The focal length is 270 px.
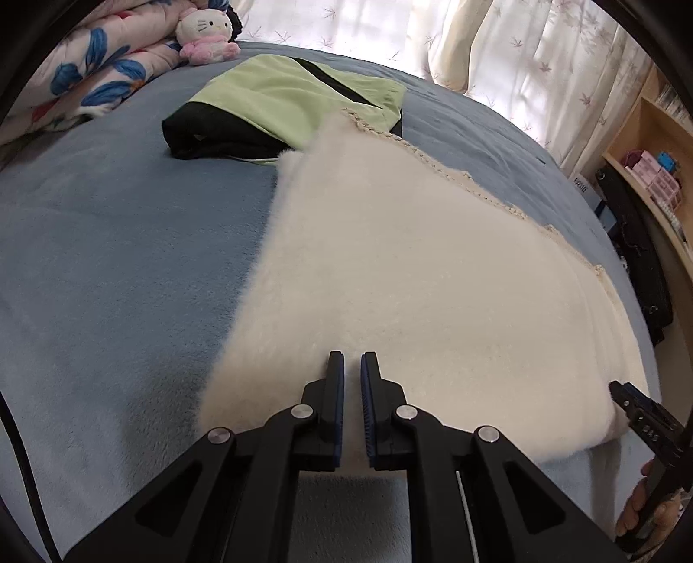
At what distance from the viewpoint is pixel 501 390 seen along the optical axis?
0.135m

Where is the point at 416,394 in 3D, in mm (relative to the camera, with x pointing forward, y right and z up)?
(122, 36, -50)

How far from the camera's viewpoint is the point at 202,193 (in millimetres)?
195

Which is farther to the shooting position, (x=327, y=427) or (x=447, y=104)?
(x=447, y=104)

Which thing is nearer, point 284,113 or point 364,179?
point 364,179

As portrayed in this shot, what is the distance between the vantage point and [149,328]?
0.124 metres

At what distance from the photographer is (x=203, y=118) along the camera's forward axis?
193 millimetres

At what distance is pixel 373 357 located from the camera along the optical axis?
109 millimetres

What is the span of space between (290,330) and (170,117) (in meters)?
0.257

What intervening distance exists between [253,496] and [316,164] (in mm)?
195

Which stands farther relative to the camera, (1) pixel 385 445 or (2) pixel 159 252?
(2) pixel 159 252

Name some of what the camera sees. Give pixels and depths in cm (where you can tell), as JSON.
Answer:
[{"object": "blue bed cover", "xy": [108, 259]}, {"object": "cream fluffy garment", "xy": [412, 259], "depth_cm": 16.6}, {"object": "plush toy", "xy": [208, 34]}, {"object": "floral quilt", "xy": [100, 73]}]

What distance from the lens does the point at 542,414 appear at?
131 millimetres

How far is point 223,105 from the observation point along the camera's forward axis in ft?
0.659

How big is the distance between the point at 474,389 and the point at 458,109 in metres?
0.765

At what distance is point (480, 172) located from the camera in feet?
1.177

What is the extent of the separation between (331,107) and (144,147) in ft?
0.745

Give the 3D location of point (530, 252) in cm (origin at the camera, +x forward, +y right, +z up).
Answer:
(22.0, 18.7, 4.2)
